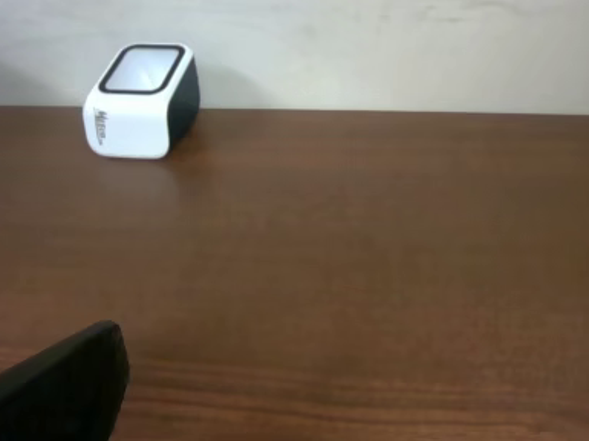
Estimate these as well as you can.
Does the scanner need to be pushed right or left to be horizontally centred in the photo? right
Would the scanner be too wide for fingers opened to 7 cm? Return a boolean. true
